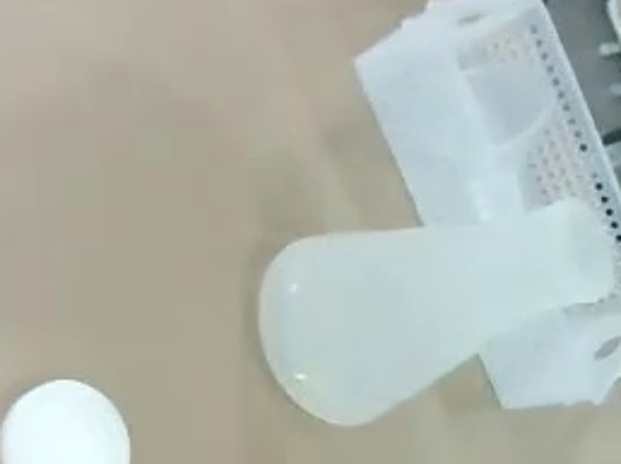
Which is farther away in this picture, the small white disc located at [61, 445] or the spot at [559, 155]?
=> The spot at [559, 155]
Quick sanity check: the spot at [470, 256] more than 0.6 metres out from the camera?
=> No
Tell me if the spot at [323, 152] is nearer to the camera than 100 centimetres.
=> Yes
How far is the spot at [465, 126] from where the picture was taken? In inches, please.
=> 21.5 inches
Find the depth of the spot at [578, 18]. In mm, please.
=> 3981 millimetres
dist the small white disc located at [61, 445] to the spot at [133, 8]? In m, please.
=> 0.233 metres
